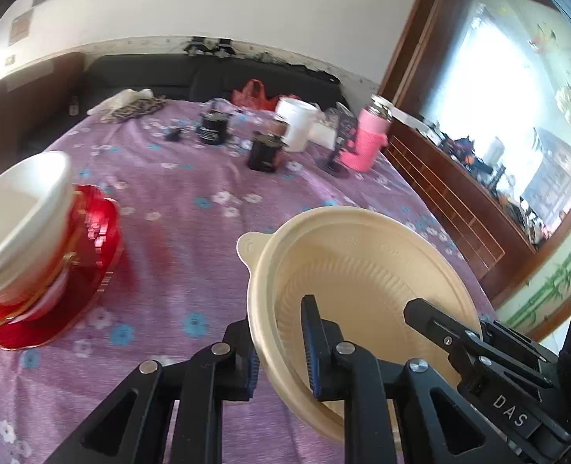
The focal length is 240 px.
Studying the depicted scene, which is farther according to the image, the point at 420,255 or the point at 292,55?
the point at 292,55

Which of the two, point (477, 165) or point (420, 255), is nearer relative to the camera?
point (420, 255)

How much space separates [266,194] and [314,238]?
0.756 ft

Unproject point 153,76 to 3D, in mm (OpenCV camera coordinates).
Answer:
(-798, -953, 1069)

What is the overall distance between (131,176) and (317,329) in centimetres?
34.9

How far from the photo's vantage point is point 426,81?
3.791 ft

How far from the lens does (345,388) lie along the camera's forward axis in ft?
0.21

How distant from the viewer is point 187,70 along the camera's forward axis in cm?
112.2

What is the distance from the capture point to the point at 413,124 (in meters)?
1.17

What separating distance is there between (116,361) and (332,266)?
0.19 metres

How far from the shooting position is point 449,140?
1009 mm

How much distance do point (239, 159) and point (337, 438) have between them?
43.1 centimetres

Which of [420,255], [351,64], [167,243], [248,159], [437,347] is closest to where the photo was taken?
[437,347]

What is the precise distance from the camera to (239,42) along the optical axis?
1235 mm

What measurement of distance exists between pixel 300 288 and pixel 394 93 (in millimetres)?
1811

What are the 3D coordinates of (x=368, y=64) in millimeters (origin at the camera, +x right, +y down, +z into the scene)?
(668, -1356, 1505)

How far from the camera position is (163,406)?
5.6cm

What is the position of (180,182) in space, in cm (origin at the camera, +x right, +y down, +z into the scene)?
(-15.5, -7.3, 32.5)

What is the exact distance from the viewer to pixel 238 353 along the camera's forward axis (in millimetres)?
78

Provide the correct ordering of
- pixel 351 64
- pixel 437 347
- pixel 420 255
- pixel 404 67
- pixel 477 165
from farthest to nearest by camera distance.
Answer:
pixel 351 64 > pixel 404 67 > pixel 477 165 > pixel 420 255 > pixel 437 347

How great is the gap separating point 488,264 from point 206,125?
1.11m

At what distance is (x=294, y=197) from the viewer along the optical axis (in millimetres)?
380
